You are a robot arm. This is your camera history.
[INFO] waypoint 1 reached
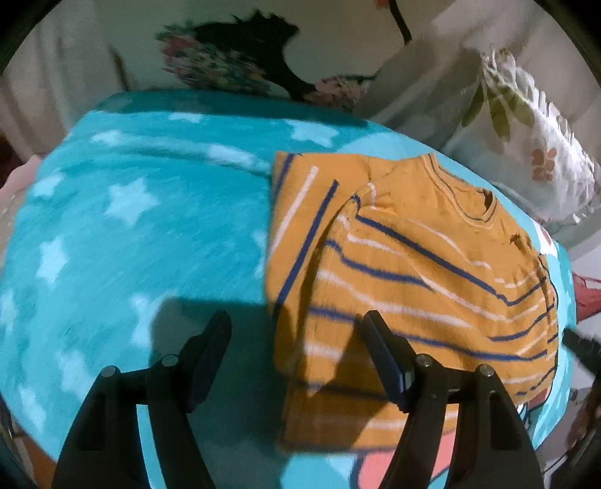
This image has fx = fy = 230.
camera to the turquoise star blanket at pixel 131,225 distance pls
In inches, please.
About 6.1 in.
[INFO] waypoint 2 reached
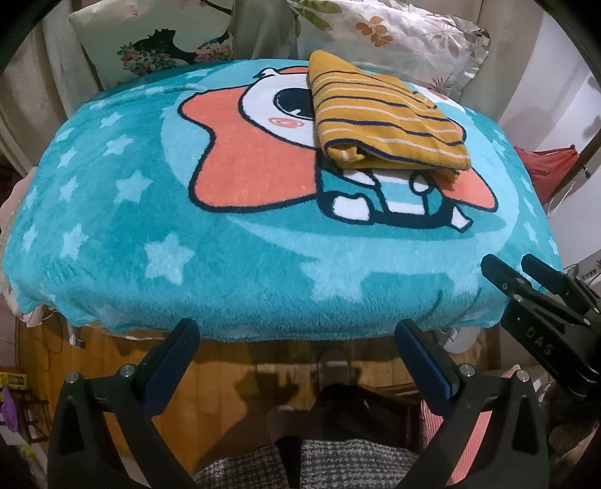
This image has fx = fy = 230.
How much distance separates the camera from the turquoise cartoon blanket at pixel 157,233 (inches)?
Around 7.7 in.
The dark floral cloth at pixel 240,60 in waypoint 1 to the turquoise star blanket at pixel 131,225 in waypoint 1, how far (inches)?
approx 7.3 in
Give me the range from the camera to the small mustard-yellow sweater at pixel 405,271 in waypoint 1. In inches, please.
About 5.8 in from the camera.
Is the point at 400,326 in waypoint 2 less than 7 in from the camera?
Yes.
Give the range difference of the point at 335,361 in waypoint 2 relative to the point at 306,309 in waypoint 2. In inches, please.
24.2 in behind.
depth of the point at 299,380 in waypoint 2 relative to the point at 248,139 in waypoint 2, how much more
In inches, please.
Depth difference is 21.5 in.
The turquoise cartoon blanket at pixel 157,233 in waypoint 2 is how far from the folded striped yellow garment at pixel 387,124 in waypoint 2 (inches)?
Close to 10.7 in.
